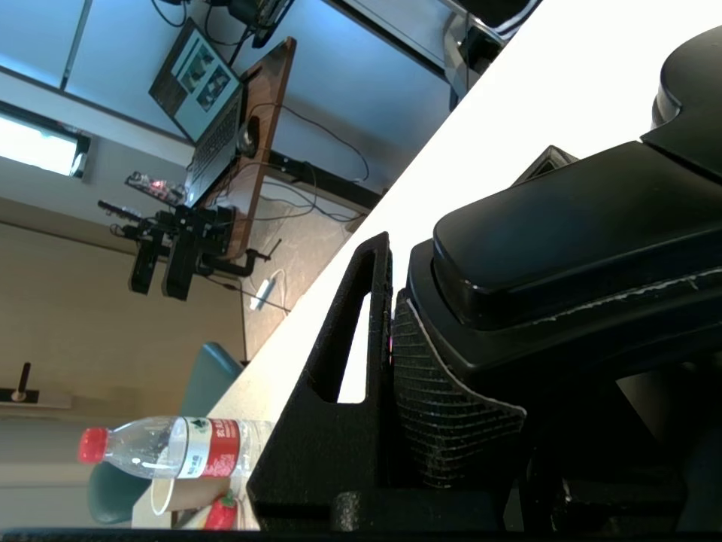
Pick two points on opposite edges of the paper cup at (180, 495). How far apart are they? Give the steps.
True size ≈ 9.3 cm
Edge pixels: (150, 496), (219, 495)
Size in pixels = sqrt((219 - 150)^2 + (496 - 495)^2) = 69 px
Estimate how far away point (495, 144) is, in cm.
42.3
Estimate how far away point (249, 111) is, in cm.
120.3
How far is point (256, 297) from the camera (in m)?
2.961
